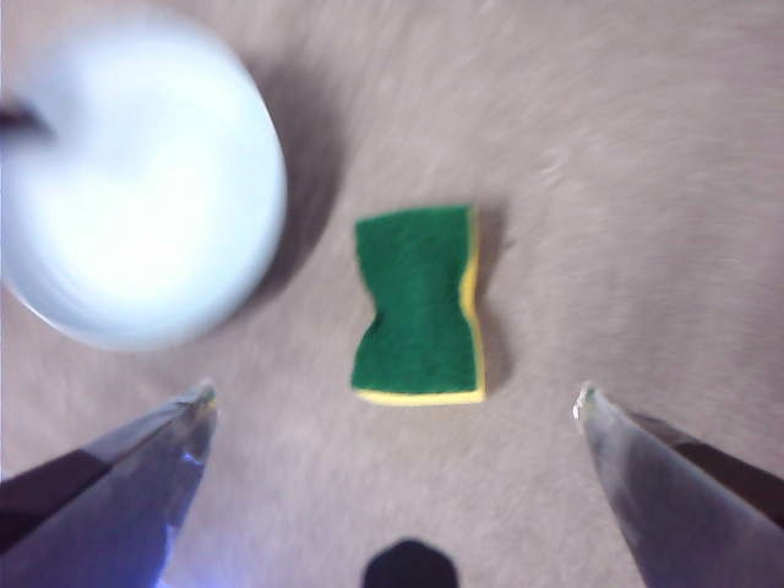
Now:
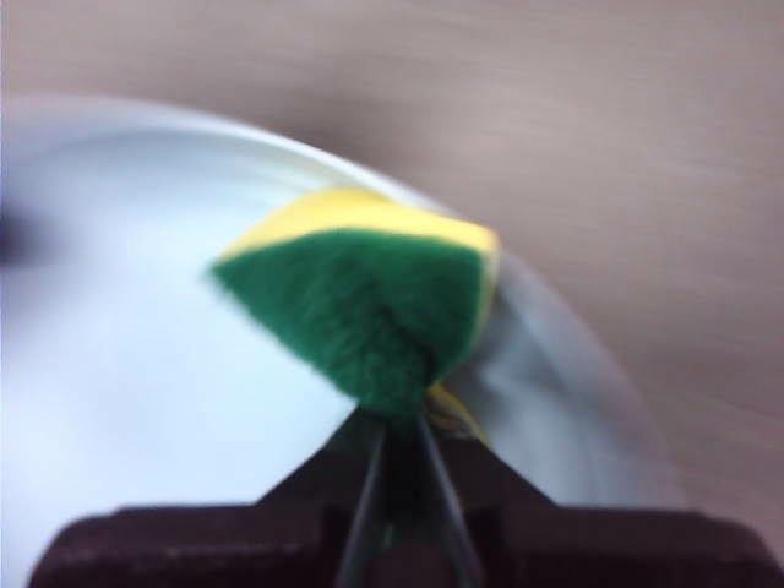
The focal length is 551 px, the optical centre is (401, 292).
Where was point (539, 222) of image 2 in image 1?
[354, 101]
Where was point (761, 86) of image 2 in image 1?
out of view
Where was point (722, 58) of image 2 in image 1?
out of view
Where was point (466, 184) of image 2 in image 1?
[295, 97]
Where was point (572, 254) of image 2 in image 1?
[382, 114]
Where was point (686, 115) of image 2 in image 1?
out of view
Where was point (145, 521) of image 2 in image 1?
on the gripper
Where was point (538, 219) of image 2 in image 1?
[353, 100]
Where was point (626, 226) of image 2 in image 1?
[419, 76]
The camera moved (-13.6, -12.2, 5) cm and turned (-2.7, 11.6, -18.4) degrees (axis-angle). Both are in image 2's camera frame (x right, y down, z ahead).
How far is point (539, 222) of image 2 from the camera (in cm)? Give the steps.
In image 1: (354, 101)
Lens distortion: small
With the camera's turn undone = (354, 101) rotated by (2.7, -11.6, 18.4) degrees = (309, 43)
Shift in x = 309 - 539 = -230 px
Pixels from centre = 309 - 401 = -92 px
Depth = (focal length * move right - pixels from centre * move ahead) / shift = (551 * (-13.6) - (-92) * 5) / (-230) = (-7493.6 - (-460)) / (-230) = -7033.6 / (-230) = 30.6 cm
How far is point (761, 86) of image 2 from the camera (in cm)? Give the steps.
In image 1: out of view, so can't triangulate
Depth by eye ~ 32.5 cm
